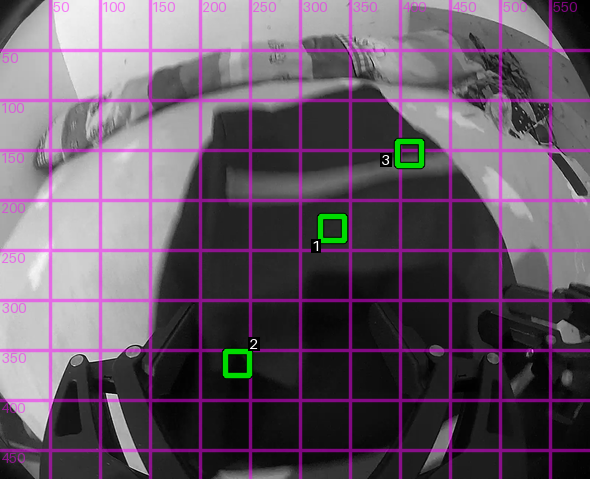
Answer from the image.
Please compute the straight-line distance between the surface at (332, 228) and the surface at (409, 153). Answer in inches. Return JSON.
{"answer_in": 4}
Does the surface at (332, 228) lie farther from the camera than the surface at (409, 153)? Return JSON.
{"answer": false}
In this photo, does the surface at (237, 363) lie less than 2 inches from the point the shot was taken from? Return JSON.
{"answer": false}
